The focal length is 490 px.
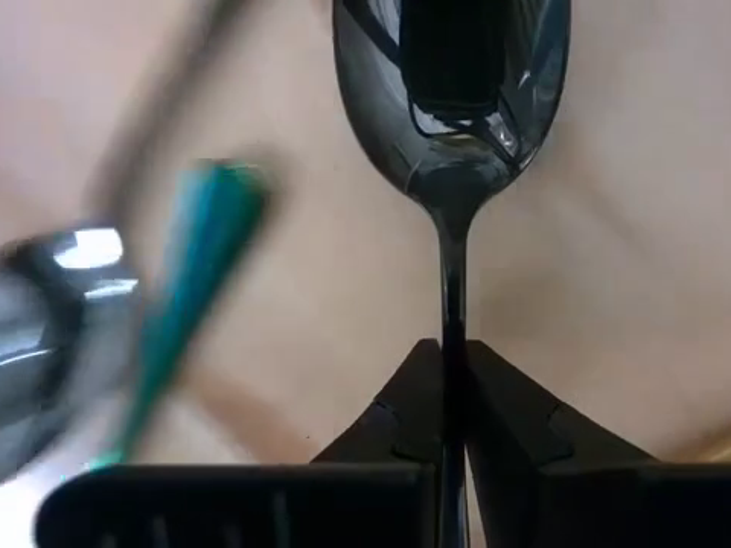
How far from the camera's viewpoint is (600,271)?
0.366 ft

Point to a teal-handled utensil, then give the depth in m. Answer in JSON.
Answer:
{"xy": [201, 250], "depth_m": 0.126}

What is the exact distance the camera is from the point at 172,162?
128mm

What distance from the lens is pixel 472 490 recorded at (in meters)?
0.121

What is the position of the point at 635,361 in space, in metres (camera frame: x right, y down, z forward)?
(0.065, 0.021, 0.112)

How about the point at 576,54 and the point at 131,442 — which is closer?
the point at 576,54

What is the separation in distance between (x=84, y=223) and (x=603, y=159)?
0.428ft

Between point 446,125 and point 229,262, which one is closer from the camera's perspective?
point 446,125

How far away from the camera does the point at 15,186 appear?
0.137 m

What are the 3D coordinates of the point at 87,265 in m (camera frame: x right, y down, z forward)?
(-0.072, -0.002, 0.134)

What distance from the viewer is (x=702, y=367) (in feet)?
0.359

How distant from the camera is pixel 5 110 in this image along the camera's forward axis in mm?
135

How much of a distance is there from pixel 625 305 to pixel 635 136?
0.039 m

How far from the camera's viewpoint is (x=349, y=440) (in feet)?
0.208

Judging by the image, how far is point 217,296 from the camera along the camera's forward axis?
0.129 metres

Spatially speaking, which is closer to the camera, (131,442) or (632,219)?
(632,219)

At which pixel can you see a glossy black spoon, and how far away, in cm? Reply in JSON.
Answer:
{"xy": [448, 105], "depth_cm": 9.4}

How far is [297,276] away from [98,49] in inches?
2.94

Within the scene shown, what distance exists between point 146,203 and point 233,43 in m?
0.045
